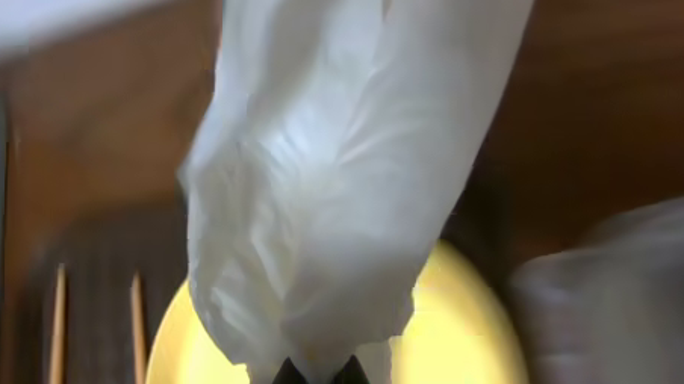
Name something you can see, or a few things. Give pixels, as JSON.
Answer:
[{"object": "crumpled white napkin", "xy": [350, 161]}]

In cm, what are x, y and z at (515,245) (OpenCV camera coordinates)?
(8.7, 2.7, 25.1)

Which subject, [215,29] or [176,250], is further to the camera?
[215,29]

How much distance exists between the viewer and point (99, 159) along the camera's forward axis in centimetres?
33.2

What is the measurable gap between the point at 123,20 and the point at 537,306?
0.339 metres

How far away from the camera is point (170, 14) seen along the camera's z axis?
0.353m

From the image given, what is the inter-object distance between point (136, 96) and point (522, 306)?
0.920 ft

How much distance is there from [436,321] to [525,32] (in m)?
0.171

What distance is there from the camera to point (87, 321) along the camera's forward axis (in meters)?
0.293

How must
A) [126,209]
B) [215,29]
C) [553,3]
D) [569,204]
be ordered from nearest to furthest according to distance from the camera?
[569,204] < [553,3] < [126,209] < [215,29]

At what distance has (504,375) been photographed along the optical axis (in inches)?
8.54

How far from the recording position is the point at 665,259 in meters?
0.232

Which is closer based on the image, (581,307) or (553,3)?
(581,307)

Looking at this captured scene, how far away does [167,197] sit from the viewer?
0.309 metres

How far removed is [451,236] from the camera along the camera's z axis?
25.8 cm

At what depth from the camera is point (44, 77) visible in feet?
1.201

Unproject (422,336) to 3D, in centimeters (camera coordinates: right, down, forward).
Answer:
(4.0, 7.2, 24.1)

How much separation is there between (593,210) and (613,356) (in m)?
0.070
